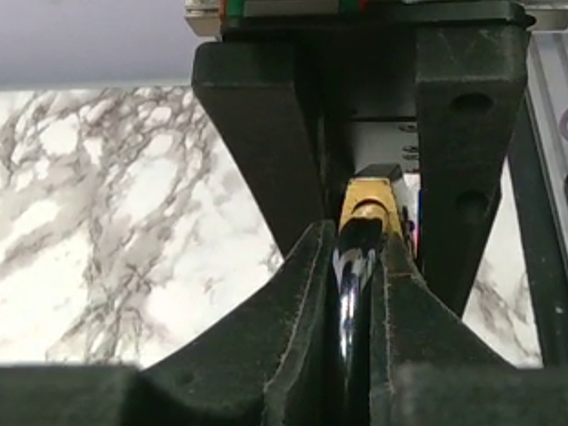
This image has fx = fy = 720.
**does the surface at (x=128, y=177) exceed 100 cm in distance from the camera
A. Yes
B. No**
B

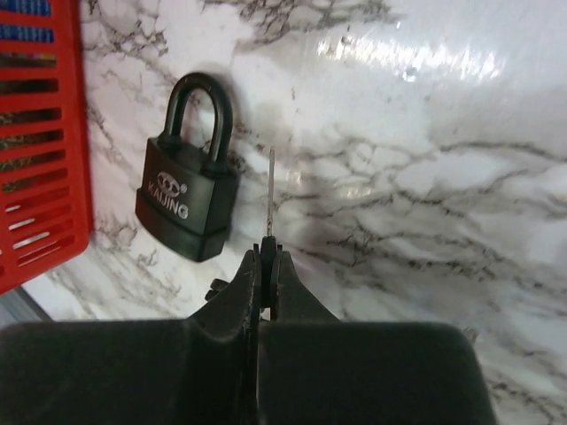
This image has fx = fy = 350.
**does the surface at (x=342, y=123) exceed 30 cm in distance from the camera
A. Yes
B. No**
B

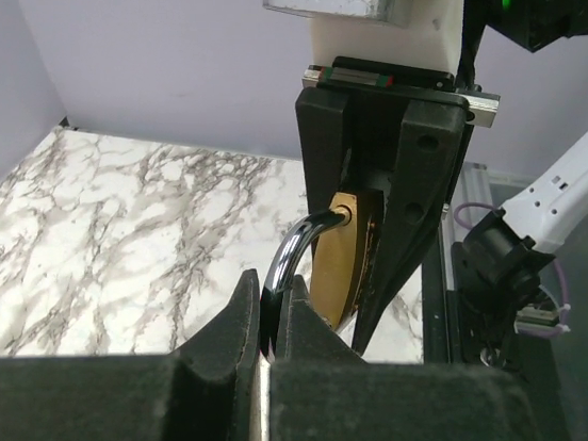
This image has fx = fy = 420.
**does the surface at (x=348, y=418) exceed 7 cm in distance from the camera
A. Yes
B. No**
B

